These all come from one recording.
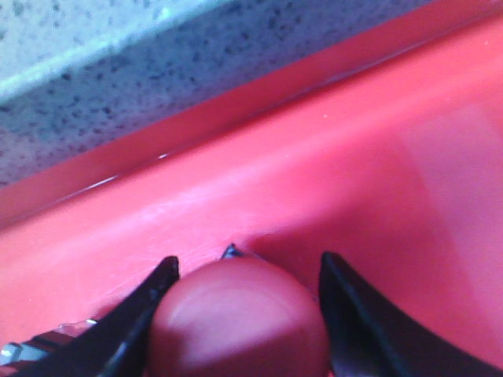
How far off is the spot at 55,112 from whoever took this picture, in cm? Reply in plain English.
9.4 cm, roughly.
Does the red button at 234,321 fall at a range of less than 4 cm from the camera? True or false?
false
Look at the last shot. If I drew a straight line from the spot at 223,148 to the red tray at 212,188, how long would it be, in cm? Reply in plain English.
Best guess: 1.9 cm.
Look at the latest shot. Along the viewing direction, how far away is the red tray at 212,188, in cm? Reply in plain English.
Roughly 16.6 cm from the viewpoint.
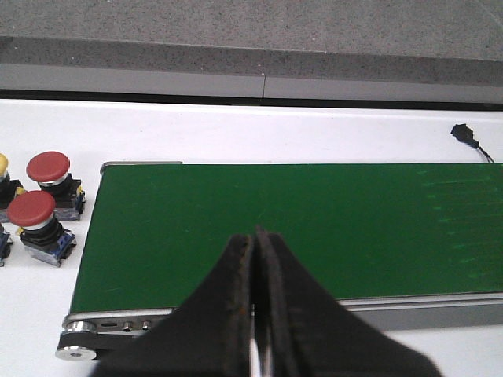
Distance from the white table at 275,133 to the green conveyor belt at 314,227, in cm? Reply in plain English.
roughly 21.4 cm
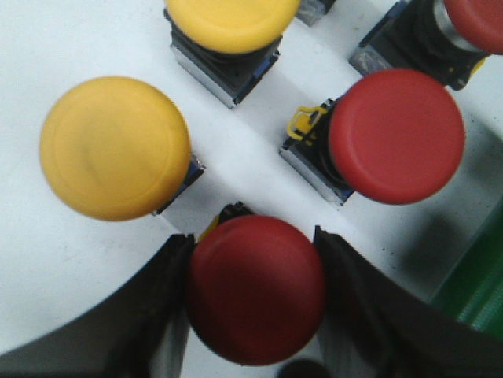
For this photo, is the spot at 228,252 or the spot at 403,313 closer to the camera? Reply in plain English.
The closer one is the spot at 403,313.
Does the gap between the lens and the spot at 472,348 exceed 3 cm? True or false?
true
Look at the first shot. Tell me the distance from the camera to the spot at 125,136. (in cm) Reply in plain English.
Around 11.7 cm.
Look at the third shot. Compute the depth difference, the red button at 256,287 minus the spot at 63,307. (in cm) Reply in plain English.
Around -6.8 cm, I think.
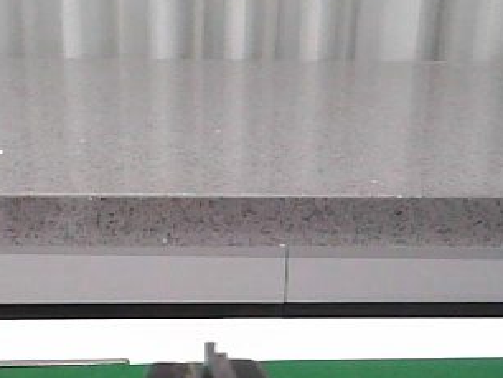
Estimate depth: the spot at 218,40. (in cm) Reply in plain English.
115.1 cm from the camera.
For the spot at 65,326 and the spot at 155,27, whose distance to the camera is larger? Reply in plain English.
The spot at 155,27 is further away.
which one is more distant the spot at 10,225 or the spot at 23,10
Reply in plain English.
The spot at 23,10.
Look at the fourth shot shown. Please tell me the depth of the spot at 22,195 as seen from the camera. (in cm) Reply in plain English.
55.0 cm.
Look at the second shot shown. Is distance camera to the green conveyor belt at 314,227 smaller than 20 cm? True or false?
false
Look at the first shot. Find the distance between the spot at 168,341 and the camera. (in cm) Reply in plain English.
Looks like 7.2 cm.
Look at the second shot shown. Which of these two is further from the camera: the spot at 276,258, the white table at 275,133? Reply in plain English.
the white table at 275,133
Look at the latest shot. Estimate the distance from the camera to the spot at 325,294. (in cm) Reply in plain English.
Estimated at 60.2 cm.
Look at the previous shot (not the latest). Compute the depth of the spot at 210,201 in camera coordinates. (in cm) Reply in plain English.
It's 17.6 cm away.
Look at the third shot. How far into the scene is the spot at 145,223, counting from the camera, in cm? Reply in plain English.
That's 17.2 cm.
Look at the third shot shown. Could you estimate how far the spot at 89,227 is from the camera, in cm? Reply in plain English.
I'd say 17.0 cm.
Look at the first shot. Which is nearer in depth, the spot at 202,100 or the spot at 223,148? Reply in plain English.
The spot at 202,100 is closest.
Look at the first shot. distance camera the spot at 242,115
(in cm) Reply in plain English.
Around 15.7 cm.
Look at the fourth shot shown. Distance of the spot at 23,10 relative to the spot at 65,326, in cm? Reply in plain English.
Close to 67.5 cm.
